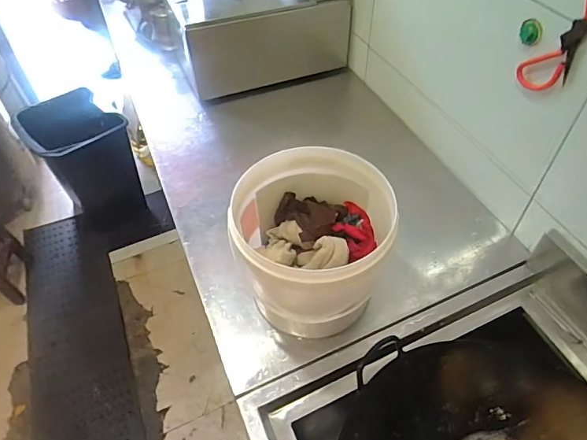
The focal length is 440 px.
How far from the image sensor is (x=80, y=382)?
1.466m

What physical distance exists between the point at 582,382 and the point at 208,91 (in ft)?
3.137

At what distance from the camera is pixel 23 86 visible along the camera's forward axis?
1.779m

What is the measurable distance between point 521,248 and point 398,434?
0.385m

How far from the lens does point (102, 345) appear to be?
1546mm

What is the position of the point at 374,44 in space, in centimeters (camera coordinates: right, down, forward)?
(20.9, -45.5, 111.4)

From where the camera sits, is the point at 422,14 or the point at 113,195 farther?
the point at 113,195

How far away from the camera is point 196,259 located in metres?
0.827

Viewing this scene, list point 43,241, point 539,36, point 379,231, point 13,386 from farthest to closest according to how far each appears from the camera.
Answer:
point 43,241 → point 13,386 → point 379,231 → point 539,36

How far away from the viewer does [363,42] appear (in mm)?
1030

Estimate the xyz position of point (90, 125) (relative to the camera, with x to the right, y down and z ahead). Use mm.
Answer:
(-690, -326, 1556)

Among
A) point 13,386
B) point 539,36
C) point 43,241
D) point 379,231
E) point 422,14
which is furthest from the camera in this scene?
point 43,241

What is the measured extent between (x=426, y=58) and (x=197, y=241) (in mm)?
639

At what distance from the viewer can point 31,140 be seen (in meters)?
1.469

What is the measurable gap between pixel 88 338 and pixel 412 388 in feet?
4.025

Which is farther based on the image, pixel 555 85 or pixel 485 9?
pixel 485 9

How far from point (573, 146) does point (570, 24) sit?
0.158m

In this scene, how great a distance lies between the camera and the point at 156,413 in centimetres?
138.6

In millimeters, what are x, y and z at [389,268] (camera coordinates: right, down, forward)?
(167, 82, 767)

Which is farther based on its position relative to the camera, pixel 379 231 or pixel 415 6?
pixel 415 6

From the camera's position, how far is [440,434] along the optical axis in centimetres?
70.4

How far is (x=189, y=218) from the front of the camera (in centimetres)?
88.7

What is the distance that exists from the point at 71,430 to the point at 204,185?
3.020ft
